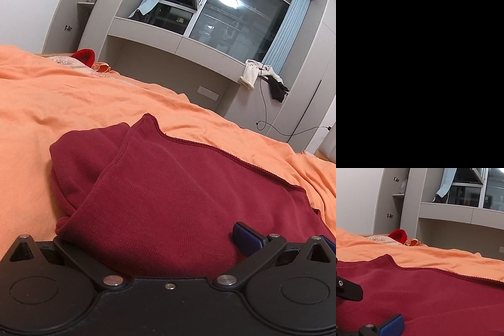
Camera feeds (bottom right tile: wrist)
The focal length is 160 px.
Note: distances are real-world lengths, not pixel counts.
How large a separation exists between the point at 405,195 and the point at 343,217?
0.89m

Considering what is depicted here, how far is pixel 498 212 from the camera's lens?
5.209 ft

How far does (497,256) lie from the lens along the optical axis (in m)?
2.09

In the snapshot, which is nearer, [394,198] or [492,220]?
[492,220]

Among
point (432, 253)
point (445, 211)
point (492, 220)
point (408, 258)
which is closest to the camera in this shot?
point (408, 258)

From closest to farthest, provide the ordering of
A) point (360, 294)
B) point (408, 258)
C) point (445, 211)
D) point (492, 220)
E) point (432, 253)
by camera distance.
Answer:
point (360, 294) < point (408, 258) < point (432, 253) < point (492, 220) < point (445, 211)

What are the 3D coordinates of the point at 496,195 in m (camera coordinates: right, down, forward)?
(1.175, -0.973, 2.294)

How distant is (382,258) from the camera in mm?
364

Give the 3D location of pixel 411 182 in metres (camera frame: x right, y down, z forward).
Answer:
(-0.154, -0.975, 2.109)

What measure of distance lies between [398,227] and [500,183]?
5.957 feet

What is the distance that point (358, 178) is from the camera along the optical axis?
1776 millimetres

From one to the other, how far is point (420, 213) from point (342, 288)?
2011 mm

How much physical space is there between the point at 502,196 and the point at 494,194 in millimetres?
137

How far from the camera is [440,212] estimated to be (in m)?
1.94

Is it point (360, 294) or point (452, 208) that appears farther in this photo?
point (452, 208)

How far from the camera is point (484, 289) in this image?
0.869 ft

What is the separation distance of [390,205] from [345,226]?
0.80 metres

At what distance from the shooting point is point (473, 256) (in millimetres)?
623

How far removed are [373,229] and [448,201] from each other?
4.249 feet

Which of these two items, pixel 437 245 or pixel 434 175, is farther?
pixel 437 245

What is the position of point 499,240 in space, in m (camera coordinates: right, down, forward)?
(1.103, -0.195, 2.061)

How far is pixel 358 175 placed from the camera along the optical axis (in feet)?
5.79

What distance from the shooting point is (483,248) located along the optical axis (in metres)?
2.19
